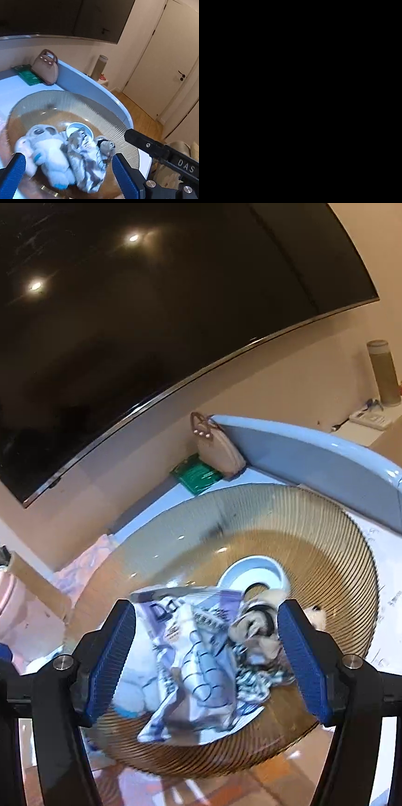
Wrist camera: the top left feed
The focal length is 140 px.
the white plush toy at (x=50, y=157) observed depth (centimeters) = 19.1
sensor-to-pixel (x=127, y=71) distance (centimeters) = 213.3
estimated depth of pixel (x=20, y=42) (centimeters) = 41.4
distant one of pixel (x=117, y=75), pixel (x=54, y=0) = pixel (x=117, y=75)
